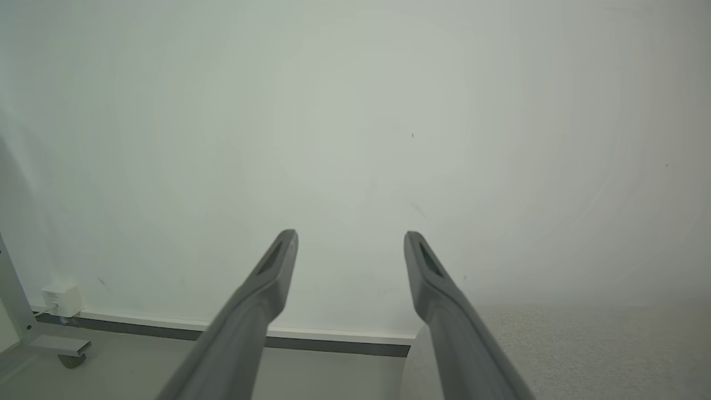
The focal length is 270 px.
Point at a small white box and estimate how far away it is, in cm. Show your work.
Position in the image: (60, 293)
Edge pixels: (56, 282), (68, 317)
Apparent span = sqrt((68 - 56)^2 + (317 - 282)^2) = 37 px
Actual span: about 10.9 cm
Depth = focal length * actual span / apparent span = 270 * 10.9 / 37 = 79.5 cm
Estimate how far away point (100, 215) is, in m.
0.703
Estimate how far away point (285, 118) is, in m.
0.584
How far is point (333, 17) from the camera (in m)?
0.514
